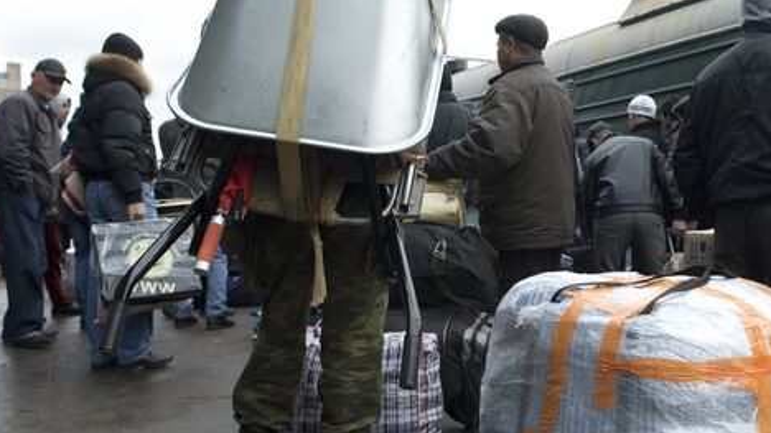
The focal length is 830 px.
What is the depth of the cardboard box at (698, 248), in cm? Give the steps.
Opposite edges: (698, 230), (698, 266)
Real size ≈ 16.3 cm
Apparent size = 266 - 230 = 36 px
Depth = focal length * real size / apparent size = 830 * 16.3 / 36 = 375.8 cm
